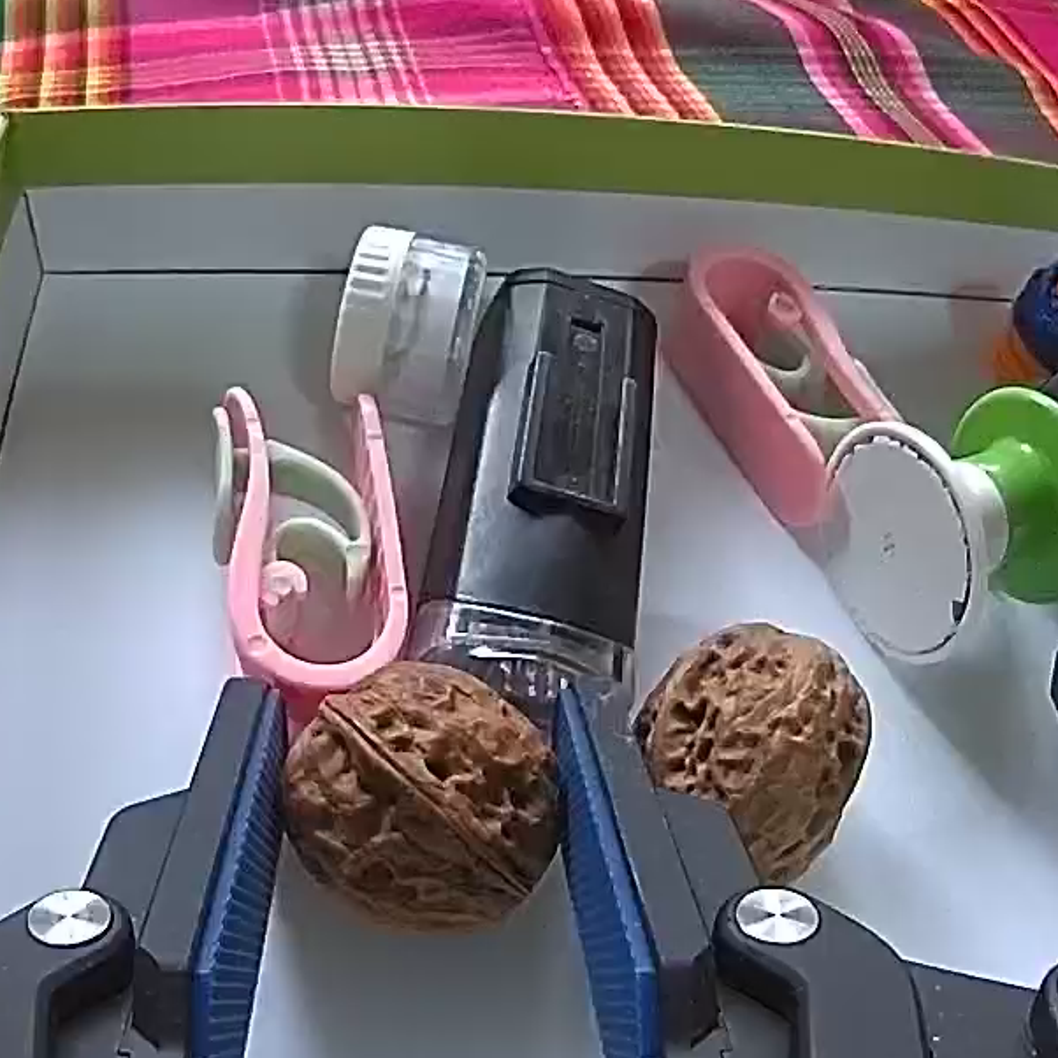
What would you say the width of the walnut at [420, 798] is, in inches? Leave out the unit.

1.1

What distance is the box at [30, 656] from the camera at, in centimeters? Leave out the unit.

13.7

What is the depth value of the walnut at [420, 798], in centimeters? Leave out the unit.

10.4

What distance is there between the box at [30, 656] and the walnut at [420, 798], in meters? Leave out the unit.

0.062

